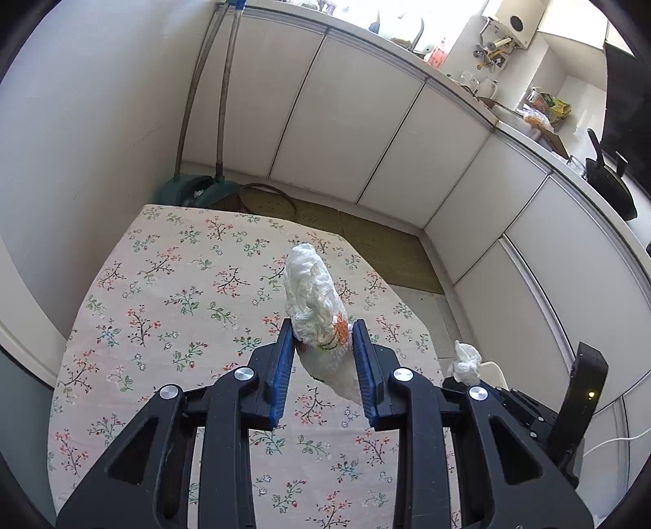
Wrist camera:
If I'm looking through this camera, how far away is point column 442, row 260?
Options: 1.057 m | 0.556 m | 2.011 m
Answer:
1.057 m
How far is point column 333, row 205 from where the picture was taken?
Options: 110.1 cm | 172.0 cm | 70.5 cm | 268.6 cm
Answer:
110.1 cm
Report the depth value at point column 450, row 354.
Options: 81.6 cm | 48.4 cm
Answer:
81.6 cm
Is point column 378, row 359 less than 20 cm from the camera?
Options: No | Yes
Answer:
Yes
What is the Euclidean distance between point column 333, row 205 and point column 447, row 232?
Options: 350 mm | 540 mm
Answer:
540 mm
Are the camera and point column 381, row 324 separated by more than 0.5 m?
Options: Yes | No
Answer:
No
